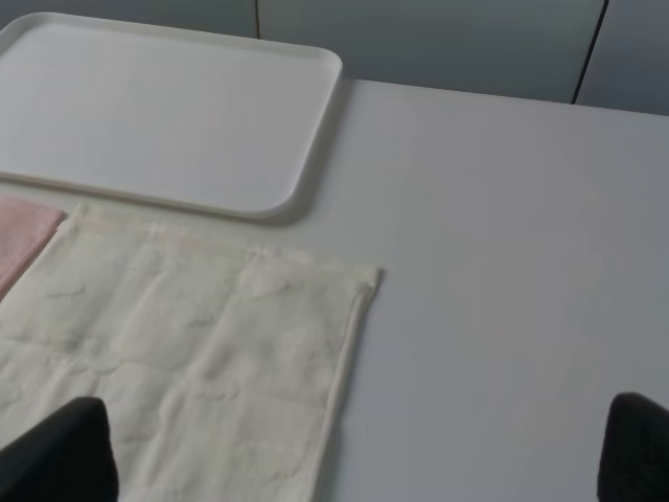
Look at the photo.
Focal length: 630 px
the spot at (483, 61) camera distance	0.716 metres
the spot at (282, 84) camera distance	0.636 metres
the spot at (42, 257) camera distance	0.473 metres
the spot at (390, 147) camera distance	0.572 metres
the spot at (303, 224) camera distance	0.508 metres
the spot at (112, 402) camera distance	0.401 metres
